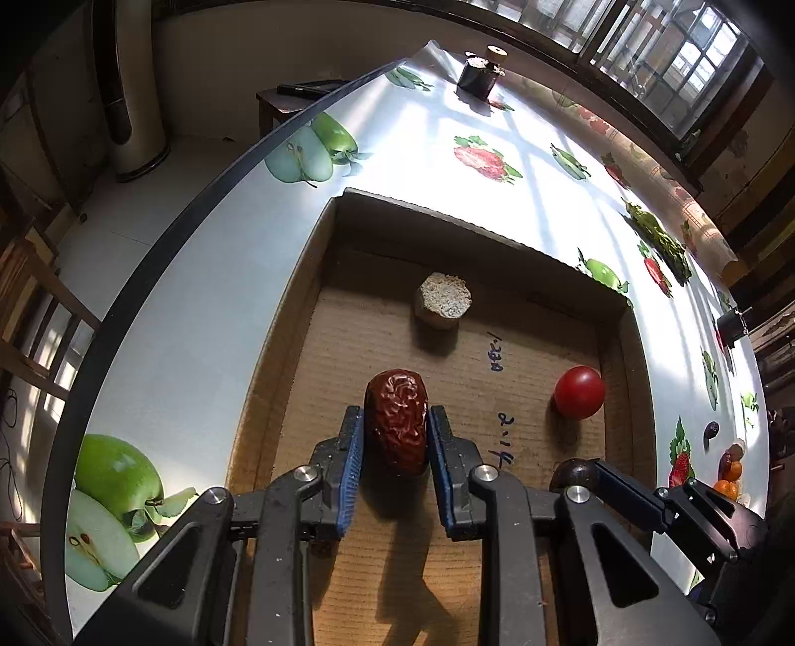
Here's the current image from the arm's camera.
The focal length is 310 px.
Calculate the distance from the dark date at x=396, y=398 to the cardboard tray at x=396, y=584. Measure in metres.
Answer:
0.083
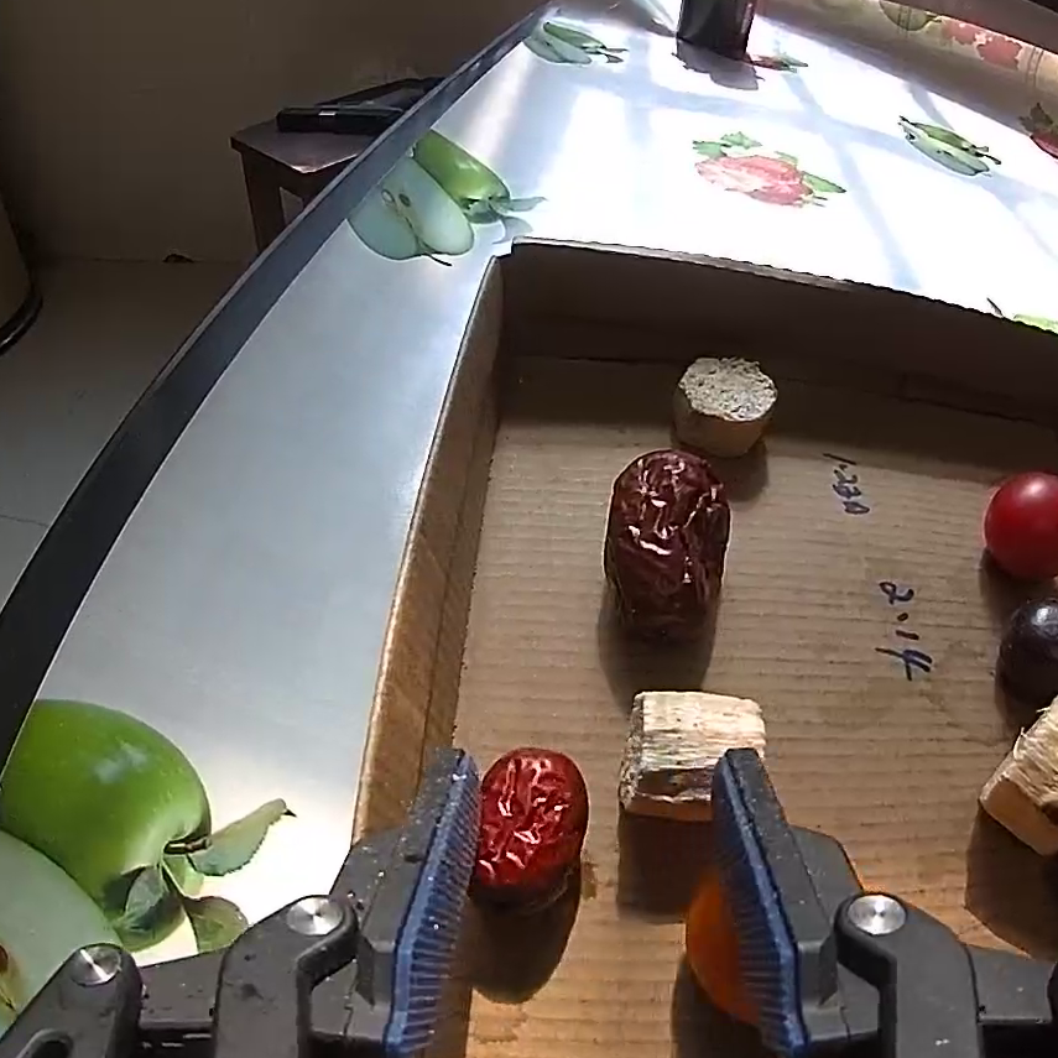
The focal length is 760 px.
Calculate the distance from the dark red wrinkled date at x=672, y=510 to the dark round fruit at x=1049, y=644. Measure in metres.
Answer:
0.095
